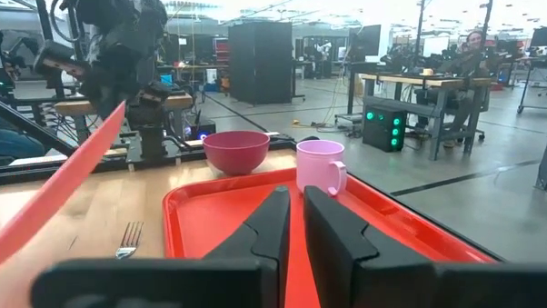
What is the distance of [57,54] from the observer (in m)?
0.39

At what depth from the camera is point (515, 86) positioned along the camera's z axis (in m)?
5.67

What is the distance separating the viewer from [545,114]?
203.48 inches

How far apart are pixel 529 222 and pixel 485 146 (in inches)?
76.34

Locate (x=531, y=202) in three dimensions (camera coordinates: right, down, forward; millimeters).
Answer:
(2101, 393, 2396)

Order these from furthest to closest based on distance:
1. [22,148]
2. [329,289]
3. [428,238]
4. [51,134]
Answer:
[22,148]
[51,134]
[428,238]
[329,289]

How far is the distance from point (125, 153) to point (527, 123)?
589.2 centimetres

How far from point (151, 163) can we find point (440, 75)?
351.1cm

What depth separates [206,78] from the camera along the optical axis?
5.64 meters

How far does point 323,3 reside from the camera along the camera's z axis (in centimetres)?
552.1

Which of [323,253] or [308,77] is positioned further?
[308,77]

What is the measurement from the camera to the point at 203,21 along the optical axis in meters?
5.40

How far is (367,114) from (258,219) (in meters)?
4.03

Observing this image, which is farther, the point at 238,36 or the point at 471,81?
the point at 238,36

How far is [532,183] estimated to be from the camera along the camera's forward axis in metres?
2.72

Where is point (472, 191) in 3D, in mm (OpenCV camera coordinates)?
(1763, 329, 2593)

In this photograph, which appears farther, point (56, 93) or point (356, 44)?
point (356, 44)

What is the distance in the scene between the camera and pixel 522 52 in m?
4.95

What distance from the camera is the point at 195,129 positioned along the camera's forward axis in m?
3.12

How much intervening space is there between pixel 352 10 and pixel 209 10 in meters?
2.67

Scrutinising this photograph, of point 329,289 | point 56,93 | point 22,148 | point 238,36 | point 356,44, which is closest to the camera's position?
point 329,289

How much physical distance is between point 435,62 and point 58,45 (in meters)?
4.06

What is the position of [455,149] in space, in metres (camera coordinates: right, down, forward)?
(2.276, -0.058, 3.663)
